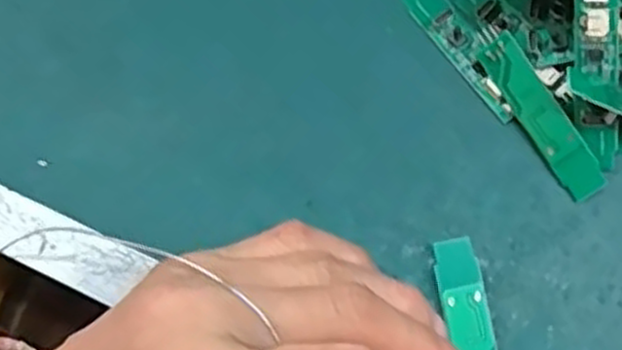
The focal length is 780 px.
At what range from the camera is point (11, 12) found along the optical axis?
1.024 ft

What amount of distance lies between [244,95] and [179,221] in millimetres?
51

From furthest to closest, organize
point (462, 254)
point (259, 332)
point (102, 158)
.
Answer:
point (102, 158) > point (462, 254) > point (259, 332)

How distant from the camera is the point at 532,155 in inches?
10.45

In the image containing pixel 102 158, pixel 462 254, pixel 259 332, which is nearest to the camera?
pixel 259 332

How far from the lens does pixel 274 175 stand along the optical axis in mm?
281

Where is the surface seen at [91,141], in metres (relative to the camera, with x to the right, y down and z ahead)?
(-0.077, -0.013, 0.294)

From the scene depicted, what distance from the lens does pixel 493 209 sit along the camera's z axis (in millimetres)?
263

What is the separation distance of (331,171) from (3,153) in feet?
0.382

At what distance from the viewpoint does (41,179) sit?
289 mm

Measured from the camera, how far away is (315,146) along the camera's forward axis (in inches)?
11.09

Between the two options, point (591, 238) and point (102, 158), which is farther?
point (102, 158)

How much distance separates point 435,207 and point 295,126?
5.9 centimetres

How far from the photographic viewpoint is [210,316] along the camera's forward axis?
210 millimetres

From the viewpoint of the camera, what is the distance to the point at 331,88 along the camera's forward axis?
11.33 inches

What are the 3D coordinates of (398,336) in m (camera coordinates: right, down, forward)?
(0.025, 0.046, 0.221)

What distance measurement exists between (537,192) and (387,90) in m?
0.066

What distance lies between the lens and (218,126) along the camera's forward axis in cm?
29.0

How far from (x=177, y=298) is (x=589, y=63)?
0.149 metres

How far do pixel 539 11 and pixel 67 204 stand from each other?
17.9 centimetres

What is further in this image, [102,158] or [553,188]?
[102,158]

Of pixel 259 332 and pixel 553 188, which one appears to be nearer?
pixel 259 332

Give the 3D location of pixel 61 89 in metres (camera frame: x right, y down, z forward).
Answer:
(-0.090, -0.032, 0.303)
